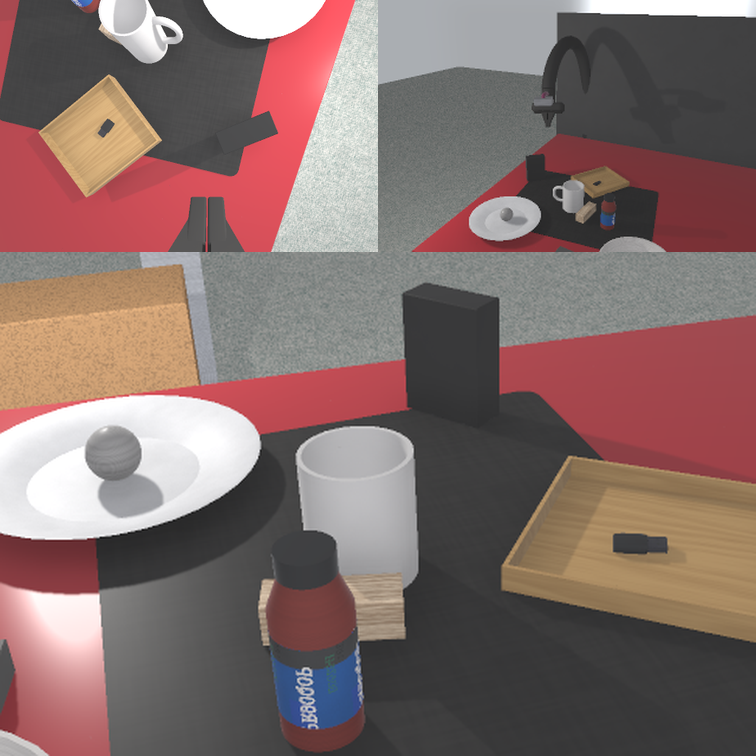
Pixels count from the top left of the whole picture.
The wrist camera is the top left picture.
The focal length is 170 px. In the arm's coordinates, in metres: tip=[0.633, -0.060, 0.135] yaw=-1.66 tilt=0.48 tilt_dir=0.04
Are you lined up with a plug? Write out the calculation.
Plug: pixel (106, 128)
Spot straight below the gripper: (214, 161)
Offset right in the image ≈ -0.195 m
Offset up in the image ≈ 0.056 m
Image right, in the arm's axes = (cos(yaw), sin(yaw)) = (cos(-1.66), sin(-1.66)) = (-0.089, -0.996)
Image up, in the arm's axes = (-sin(yaw), cos(yaw)) = (0.996, -0.089)
Move = offset right × image right + offset up × image up = -0.195 × (-0.089, -0.996) + 0.056 × (0.996, -0.089) = (0.073, 0.189) m
Goal = tip + move = (0.633, -0.060) + (0.073, 0.189) = (0.706, 0.129) m
Length of the move = √(0.073² + 0.189²) = 0.203 m
Lined up (within 0.02 m)? 0.203 ≥ 0.02, so no
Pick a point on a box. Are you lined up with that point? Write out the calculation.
Box: pixel (246, 133)
Spot straight below the gripper: (214, 161)
Offset right in the image ≈ 0.040 m
Offset up in the image ≈ 0.049 m
Image right, in the arm's axes = (cos(yaw), sin(yaw)) = (cos(-1.66), sin(-1.66)) = (-0.089, -0.996)
Image up, in the arm's axes = (-sin(yaw), cos(yaw)) = (0.996, -0.089)
Move = offset right × image right + offset up × image up = 0.040 × (-0.089, -0.996) + 0.049 × (0.996, -0.089) = (0.045, -0.044) m
Goal = tip + move = (0.633, -0.060) + (0.045, -0.044) = (0.678, -0.104) m
Length of the move = √(0.045² + (-0.044)²) = 0.063 m
Lined up (within 0.02 m)? 0.063 ≥ 0.02, so no
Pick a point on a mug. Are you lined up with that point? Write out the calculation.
Mug: pixel (129, 16)
Spot straight below the gripper: (214, 161)
Offset right in the image ≈ -0.138 m
Offset up in the image ≈ 0.235 m
Image right, in the arm's axes = (cos(yaw), sin(yaw)) = (cos(-1.66), sin(-1.66)) = (-0.089, -0.996)
Image up, in the arm's axes = (-sin(yaw), cos(yaw)) = (0.996, -0.089)
Move = offset right × image right + offset up × image up = -0.138 × (-0.089, -0.996) + 0.235 × (0.996, -0.089) = (0.246, 0.117) m
Goal = tip + move = (0.633, -0.060) + (0.246, 0.117) = (0.879, 0.057) m
Length of the move = √(0.246² + 0.117²) = 0.272 m
Lined up (within 0.02 m)? 0.272 ≥ 0.02, so no
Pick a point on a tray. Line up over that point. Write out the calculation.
Tray: pixel (93, 149)
Spot straight below the gripper: (214, 161)
Offset right in the image ≈ -0.222 m
Offset up in the image ≈ 0.017 m
Image right, in the arm's axes = (cos(yaw), sin(yaw)) = (cos(-1.66), sin(-1.66)) = (-0.089, -0.996)
Image up, in the arm's axes = (-sin(yaw), cos(yaw)) = (0.996, -0.089)
Move = offset right × image right + offset up × image up = -0.222 × (-0.089, -0.996) + 0.017 × (0.996, -0.089) = (0.037, 0.220) m
Goal = tip + move = (0.633, -0.060) + (0.037, 0.220) = (0.670, 0.160) m
Length of the move = √(0.037² + 0.220²) = 0.223 m
Lined up already (within 0.02 m)? 0.223 ≥ 0.02, so no
